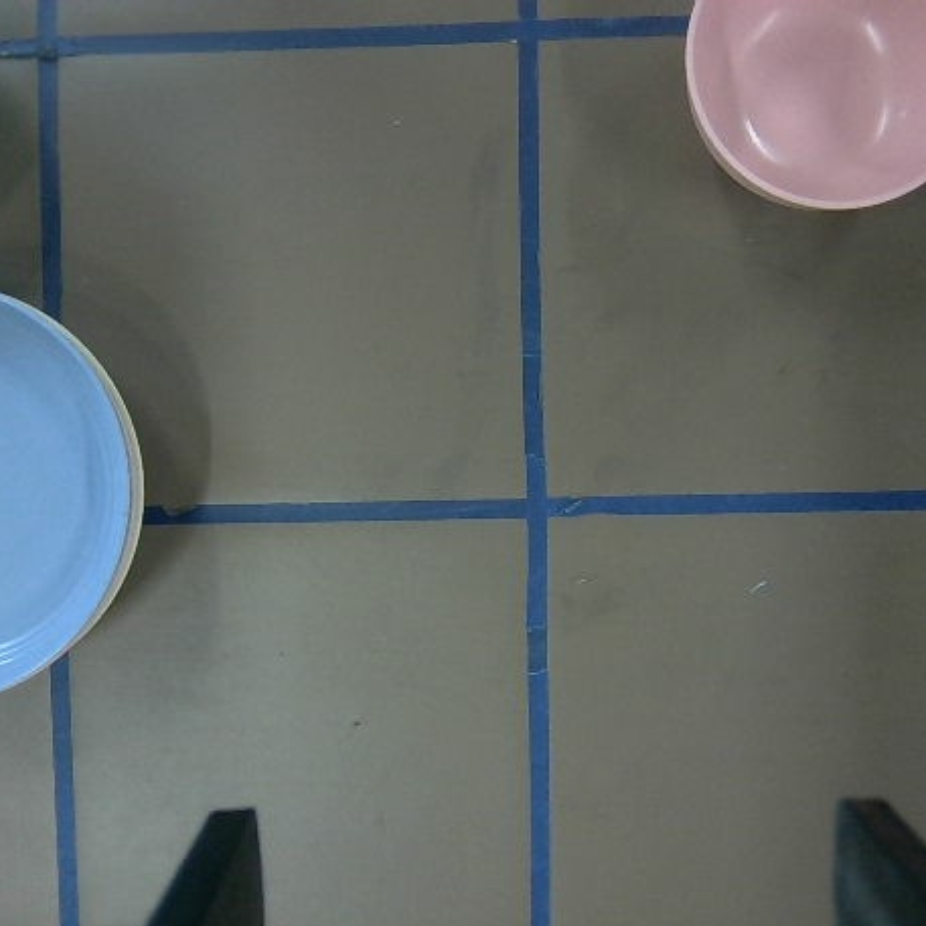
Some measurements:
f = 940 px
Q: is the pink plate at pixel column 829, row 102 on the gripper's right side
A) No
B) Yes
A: B)
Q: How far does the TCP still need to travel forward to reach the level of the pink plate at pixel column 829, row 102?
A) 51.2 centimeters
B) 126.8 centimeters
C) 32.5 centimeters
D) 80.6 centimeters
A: C)
